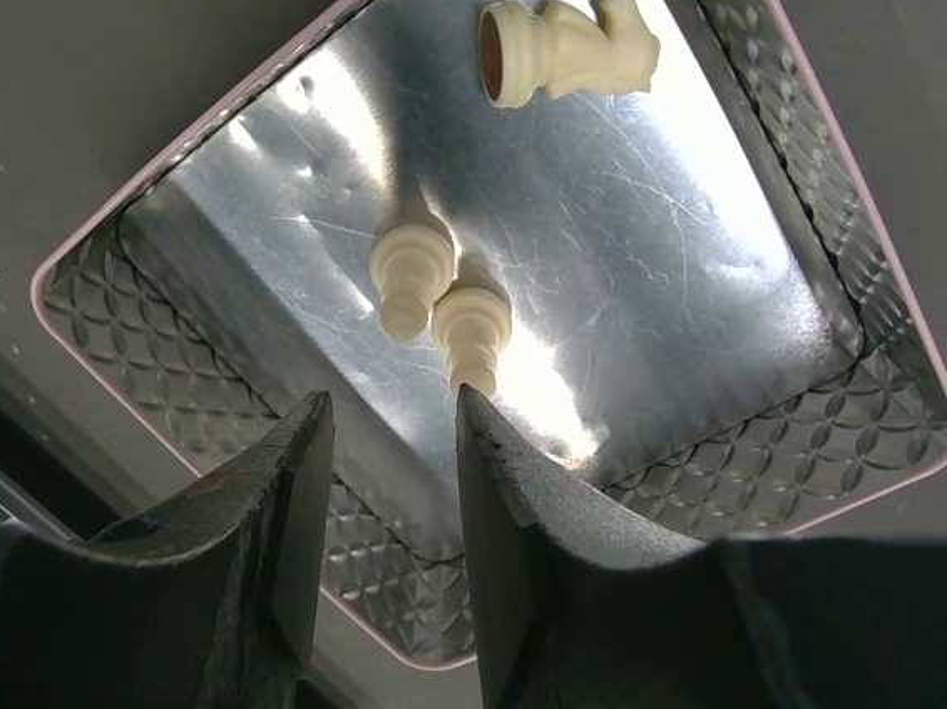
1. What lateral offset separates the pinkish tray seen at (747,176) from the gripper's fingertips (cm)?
9.5 centimeters to the right
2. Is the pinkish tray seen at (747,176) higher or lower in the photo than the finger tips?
higher
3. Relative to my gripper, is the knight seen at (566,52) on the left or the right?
right
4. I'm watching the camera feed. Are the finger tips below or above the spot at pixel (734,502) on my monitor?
above
